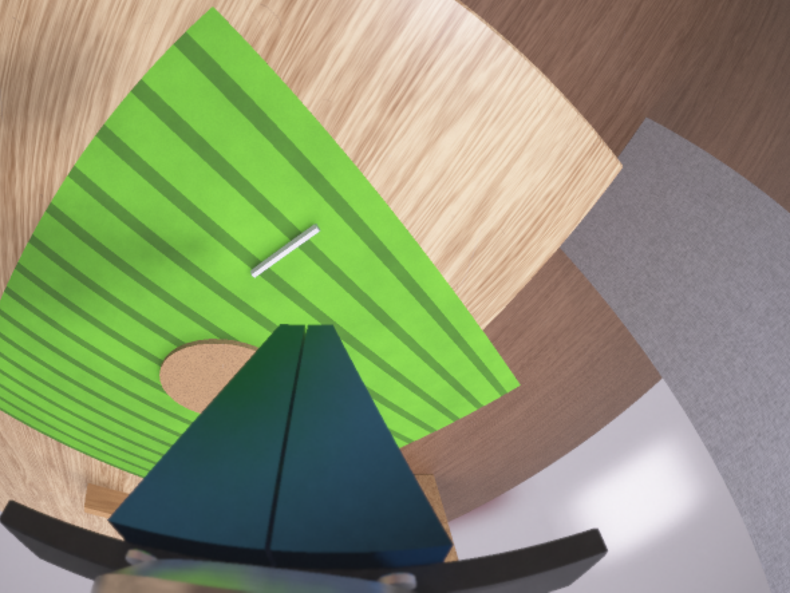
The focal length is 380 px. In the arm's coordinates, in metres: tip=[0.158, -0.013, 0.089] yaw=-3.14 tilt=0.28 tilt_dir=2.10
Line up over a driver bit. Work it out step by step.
Driver bit: at (285, 250)
Where the gripper would land: (293, 202)
Offset right in the picture ≈ -0.006 m
Offset up in the picture ≈ -0.025 m
Picture right, in the arm's axes = (cos(yaw), sin(yaw)) = (cos(-3.14), sin(-3.14)) = (-1.000, -0.002)
Picture up, in the arm's axes = (-sin(yaw), cos(yaw)) = (0.002, -1.000)
Move = offset right × picture right + offset up × picture up = -0.006 × (-1.000, -0.002) + (-0.025) × (0.002, -1.000) = (0.006, 0.025) m
Target = tip + move = (0.158, -0.013) + (0.006, 0.025) = (0.164, 0.012) m
Distance to move = √(0.006² + 0.025²) = 0.026 m
Already lined up (within 0.02 m)? 0.026 ≥ 0.02, so no
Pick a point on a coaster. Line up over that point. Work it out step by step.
Coaster: at (202, 370)
Where the gripper would land: (293, 202)
Offset right in the picture ≈ -0.073 m
Offset up in the picture ≈ -0.118 m
Picture right, in the arm's axes = (cos(yaw), sin(yaw)) = (cos(-3.14), sin(-3.14)) = (-1.000, -0.002)
Picture up, in the arm's axes = (-sin(yaw), cos(yaw)) = (0.002, -1.000)
Move = offset right × picture right + offset up × picture up = -0.073 × (-1.000, -0.002) + (-0.118) × (0.002, -1.000) = (0.073, 0.118) m
Target = tip + move = (0.158, -0.013) + (0.073, 0.118) = (0.231, 0.105) m
Distance to move = √(0.073² + 0.118²) = 0.139 m
Already lined up (within 0.02 m)? 0.139 ≥ 0.02, so no
